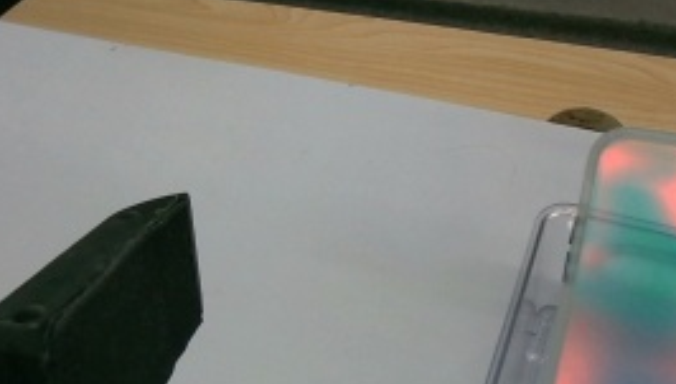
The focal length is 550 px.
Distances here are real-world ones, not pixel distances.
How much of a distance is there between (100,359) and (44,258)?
0.961 ft

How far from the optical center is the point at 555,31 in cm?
125.9

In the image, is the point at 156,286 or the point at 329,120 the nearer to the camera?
the point at 156,286

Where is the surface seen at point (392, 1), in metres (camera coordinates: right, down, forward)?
(0.149, -0.513, 1.466)

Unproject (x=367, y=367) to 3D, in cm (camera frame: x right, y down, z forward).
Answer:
(1.3, 7.7, 24.5)

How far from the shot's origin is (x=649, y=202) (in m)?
0.169

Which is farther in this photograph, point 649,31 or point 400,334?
point 649,31

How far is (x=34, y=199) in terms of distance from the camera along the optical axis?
1.182ft

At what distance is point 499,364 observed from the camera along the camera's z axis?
162 millimetres

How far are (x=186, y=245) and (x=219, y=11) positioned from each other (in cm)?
43.8

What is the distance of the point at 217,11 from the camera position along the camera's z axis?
488mm

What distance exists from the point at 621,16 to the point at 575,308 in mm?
1304

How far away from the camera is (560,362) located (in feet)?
0.575

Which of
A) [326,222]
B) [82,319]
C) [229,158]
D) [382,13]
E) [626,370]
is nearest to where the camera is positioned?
[82,319]

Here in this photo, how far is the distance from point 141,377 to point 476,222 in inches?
8.72

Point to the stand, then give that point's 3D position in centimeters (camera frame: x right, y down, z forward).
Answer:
(522,359), at (6.1, 5.5, 17.7)

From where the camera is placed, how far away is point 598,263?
0.574 ft

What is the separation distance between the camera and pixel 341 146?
331mm
